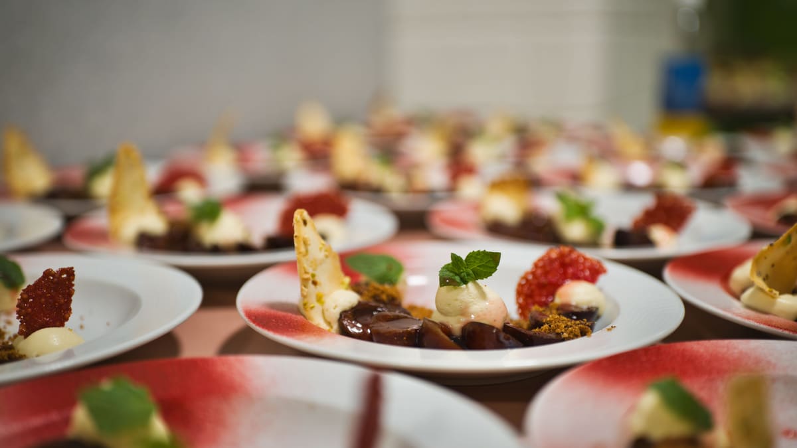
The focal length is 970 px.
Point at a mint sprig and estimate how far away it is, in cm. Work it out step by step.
Location: (118, 407)
Edge pixels: (80, 400), (155, 411)
Size in the image = √((155 − 80)² + (411 − 400)²) = 76 px
Actual size ≈ 3.5 cm
Depth = focal length × actual size / size in the image = 970 × 3.5 / 76 = 44.7 cm
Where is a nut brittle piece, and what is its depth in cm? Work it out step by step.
Location: (315, 269)
Edge pixels: (303, 209), (327, 328)
Size in the image = √((327 − 303)² + (328 − 209)²) = 121 px
Actual size ≈ 7.8 cm
Depth = focal length × actual size / size in the image = 970 × 7.8 / 121 = 62.5 cm
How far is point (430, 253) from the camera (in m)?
0.73
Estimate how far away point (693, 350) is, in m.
0.54
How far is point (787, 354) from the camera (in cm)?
54.0
